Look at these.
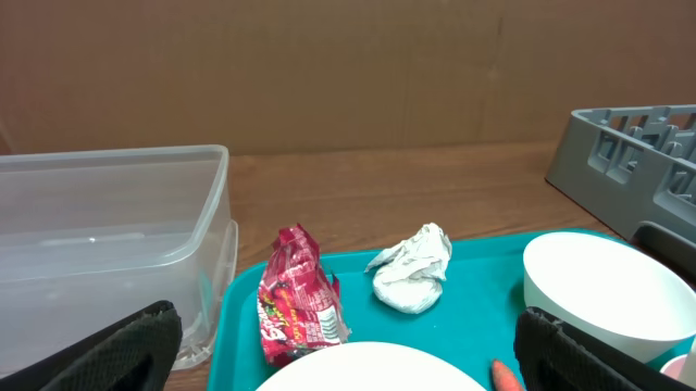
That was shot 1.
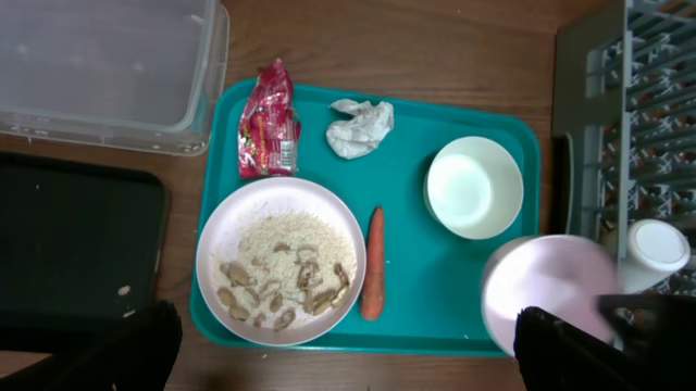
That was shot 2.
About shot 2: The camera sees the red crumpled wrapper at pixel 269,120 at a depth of 39.8 cm.
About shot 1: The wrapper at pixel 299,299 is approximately 7.0 cm in width.
